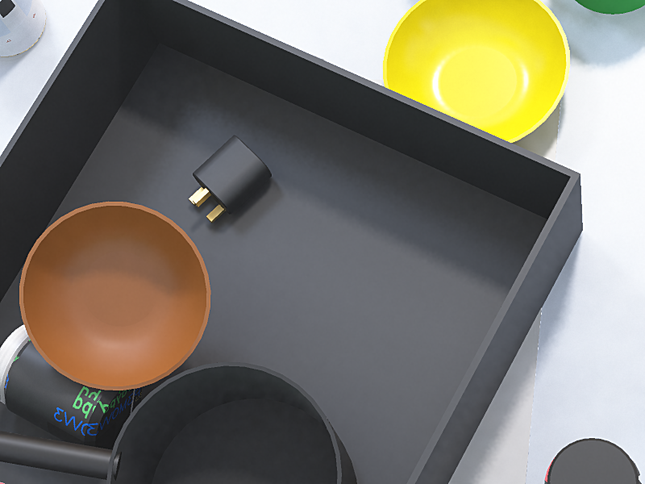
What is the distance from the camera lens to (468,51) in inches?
50.11

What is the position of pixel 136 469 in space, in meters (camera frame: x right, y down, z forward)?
(-0.139, 0.169, 1.162)

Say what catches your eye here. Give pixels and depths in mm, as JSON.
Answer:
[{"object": "bowl", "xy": [480, 62], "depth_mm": 1267}]

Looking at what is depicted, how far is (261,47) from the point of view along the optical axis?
1.197 meters

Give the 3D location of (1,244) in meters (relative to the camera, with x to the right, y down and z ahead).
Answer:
(-0.255, 0.002, 1.235)

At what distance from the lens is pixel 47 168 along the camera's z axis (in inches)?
49.18

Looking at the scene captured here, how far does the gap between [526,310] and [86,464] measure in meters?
0.339

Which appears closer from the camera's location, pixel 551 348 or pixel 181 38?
pixel 551 348

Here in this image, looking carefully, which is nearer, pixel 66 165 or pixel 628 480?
pixel 628 480

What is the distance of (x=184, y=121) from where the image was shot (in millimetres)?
1300

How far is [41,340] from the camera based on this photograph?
1153 millimetres

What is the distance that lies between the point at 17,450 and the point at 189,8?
36.0cm

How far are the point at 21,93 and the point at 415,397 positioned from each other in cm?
43.8

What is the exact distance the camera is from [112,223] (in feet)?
3.822

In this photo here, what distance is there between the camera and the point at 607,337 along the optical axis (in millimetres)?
1182

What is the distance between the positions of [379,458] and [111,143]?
353 millimetres

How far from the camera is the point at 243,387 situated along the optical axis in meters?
1.177
